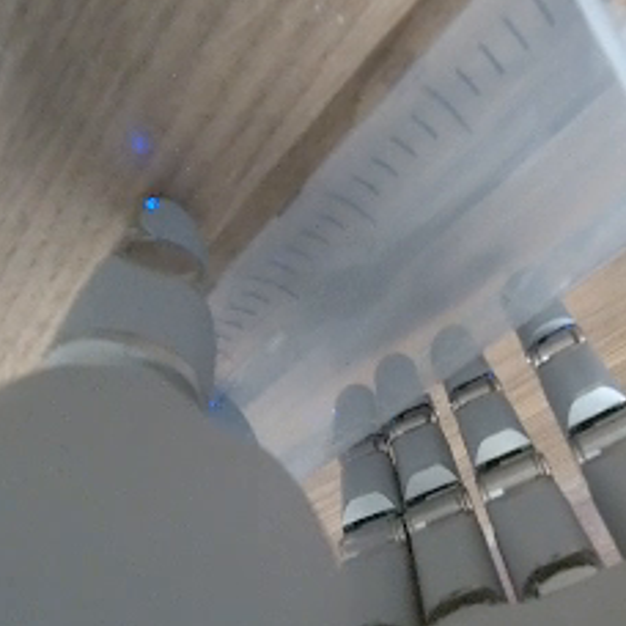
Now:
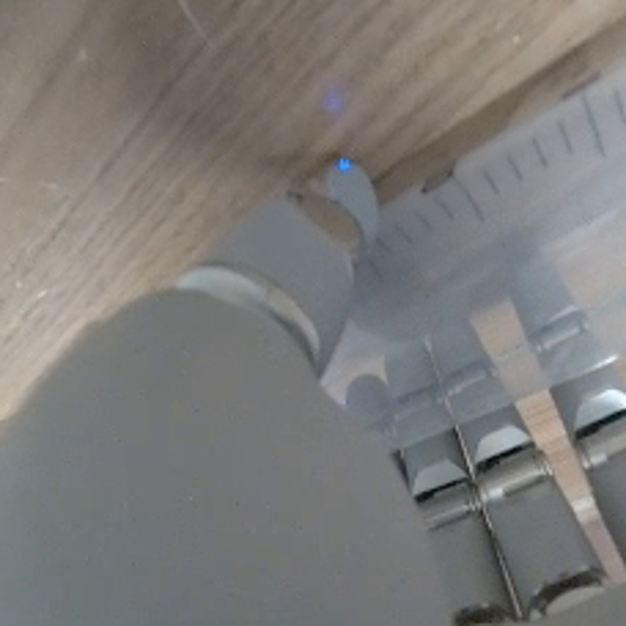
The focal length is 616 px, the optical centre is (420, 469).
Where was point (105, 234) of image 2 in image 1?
out of view
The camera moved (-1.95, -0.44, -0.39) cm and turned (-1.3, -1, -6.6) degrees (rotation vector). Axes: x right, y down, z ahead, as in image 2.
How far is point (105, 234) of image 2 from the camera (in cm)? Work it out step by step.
Match in image 1: out of view, so can't triangulate
Depth ≈ 12.1 cm
